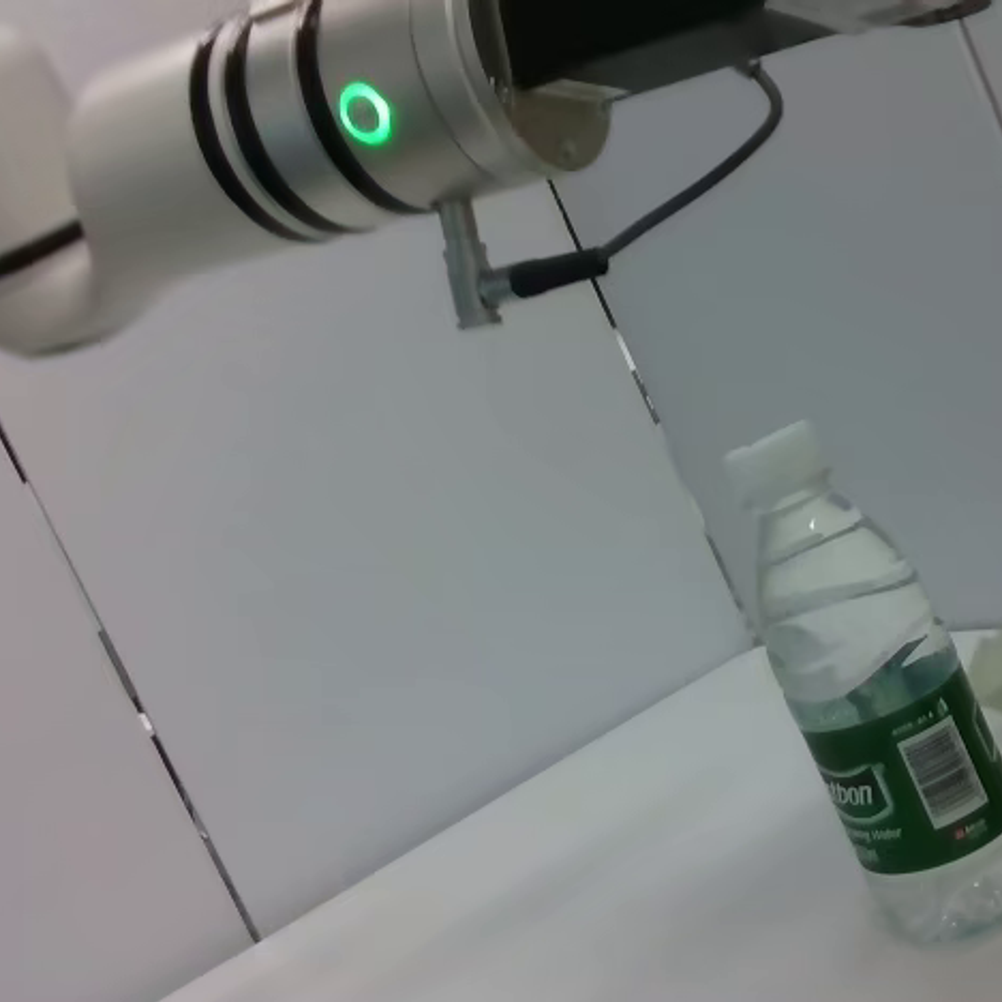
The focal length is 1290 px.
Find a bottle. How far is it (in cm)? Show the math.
Position in the image: (866, 662)
Edge pixels: (766, 440), (983, 929)
Span in pixels = √((983 - 766)² + (929 - 440)²) = 535 px
Physical span ≈ 17.4 cm
Depth = focal length · physical span / span in pixels = 1290 · 17.4 / 535 = 42.0 cm
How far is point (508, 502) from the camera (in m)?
0.90
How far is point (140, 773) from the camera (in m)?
0.79
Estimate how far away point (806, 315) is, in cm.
77.3
